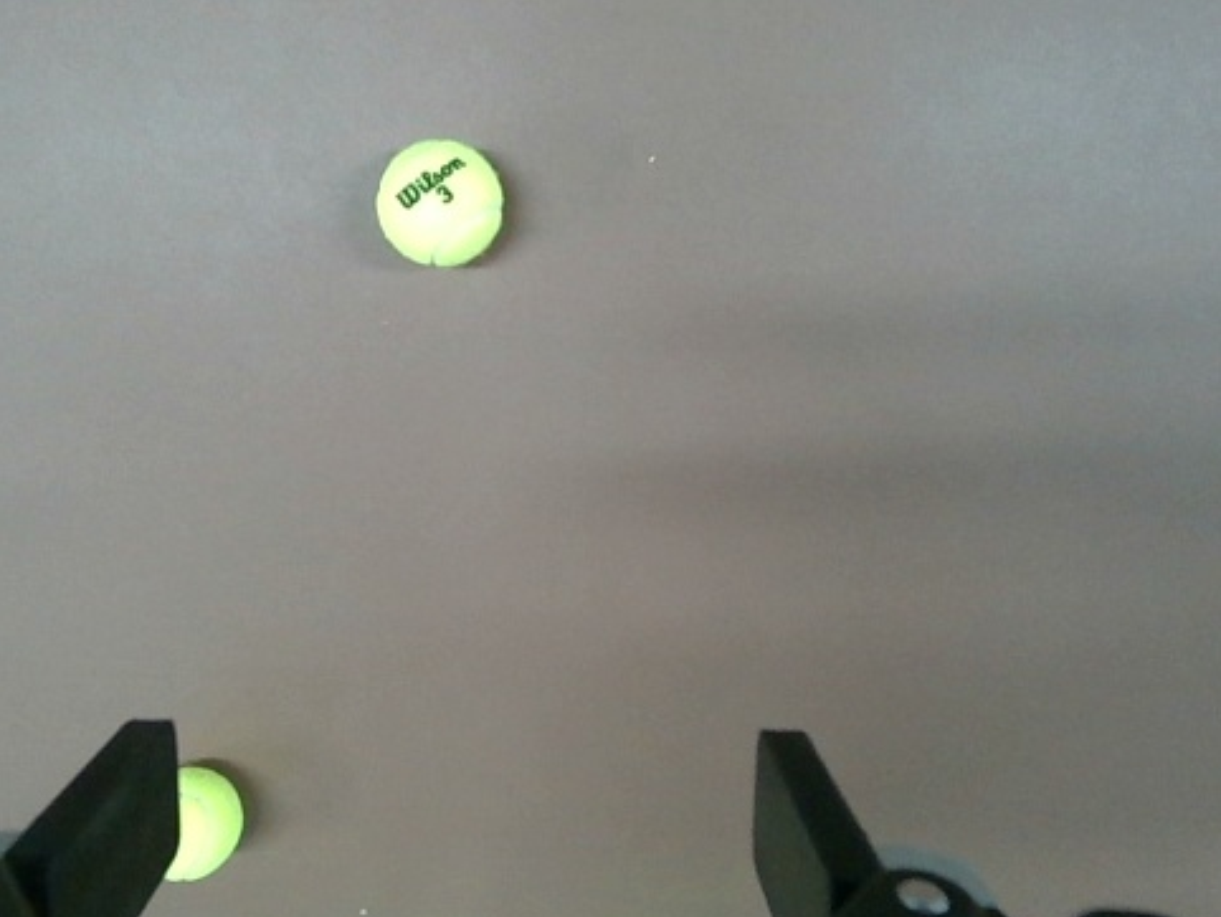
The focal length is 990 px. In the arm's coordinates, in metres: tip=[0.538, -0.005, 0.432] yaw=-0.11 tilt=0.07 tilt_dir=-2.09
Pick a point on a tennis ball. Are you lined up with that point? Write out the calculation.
Tennis ball: at (439, 198)
Where the gripper would land: (534, 405)
Gap right in the picture ≈ -0.046 m
Gap up in the picture ≈ 0.120 m
Picture right, in the arm's axes = (cos(yaw), sin(yaw)) = (cos(-0.11), sin(-0.11)) = (0.994, -0.110)
Picture up, in the arm's axes = (-sin(yaw), cos(yaw)) = (0.110, 0.994)
Move = gap right * picture right + gap up * picture up = -0.046 * (0.994, -0.110) + 0.120 * (0.110, 0.994) = (-0.033, 0.124) m
Target = tip + move = (0.538, -0.005) + (-0.033, 0.124) = (0.505, 0.119) m
Length of the move = sqrt((-0.033)^2 + 0.124^2) = 0.128 m
Lined up (within 0.02 m)? 0.128 >= 0.02, so no
